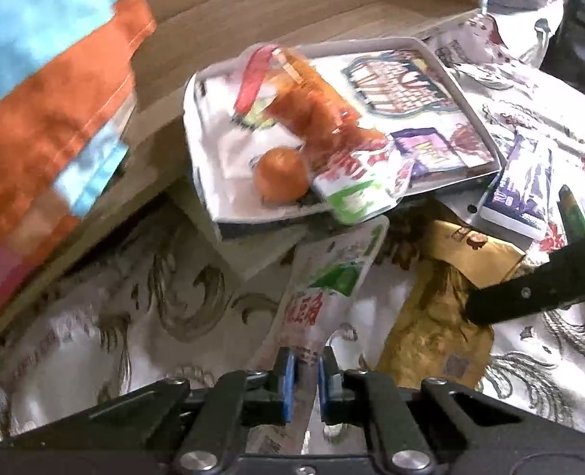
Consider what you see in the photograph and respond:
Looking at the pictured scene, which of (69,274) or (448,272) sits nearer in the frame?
(448,272)

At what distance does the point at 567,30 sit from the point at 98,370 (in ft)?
6.429

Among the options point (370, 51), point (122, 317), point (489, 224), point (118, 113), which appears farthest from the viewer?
point (370, 51)

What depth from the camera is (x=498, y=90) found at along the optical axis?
1.119 feet

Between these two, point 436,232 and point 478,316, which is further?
point 436,232

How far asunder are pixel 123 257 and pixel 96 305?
4.7 centimetres

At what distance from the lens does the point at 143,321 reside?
238 mm

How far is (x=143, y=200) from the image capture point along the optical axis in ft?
0.800

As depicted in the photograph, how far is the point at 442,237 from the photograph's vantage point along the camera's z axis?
19.2 cm

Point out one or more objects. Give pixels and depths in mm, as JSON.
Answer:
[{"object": "wooden board", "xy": [350, 3], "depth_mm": 373}]

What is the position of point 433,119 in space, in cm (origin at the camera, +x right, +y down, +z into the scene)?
(10.2, -8.9, 24.2)

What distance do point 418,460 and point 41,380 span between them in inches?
11.20

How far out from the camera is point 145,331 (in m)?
0.234

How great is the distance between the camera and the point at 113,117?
17.5 cm

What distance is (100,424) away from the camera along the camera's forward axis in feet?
0.216

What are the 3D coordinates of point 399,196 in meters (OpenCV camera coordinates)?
(0.061, -0.024, 0.201)

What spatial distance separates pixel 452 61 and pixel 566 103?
0.510ft

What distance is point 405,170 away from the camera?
0.215 m
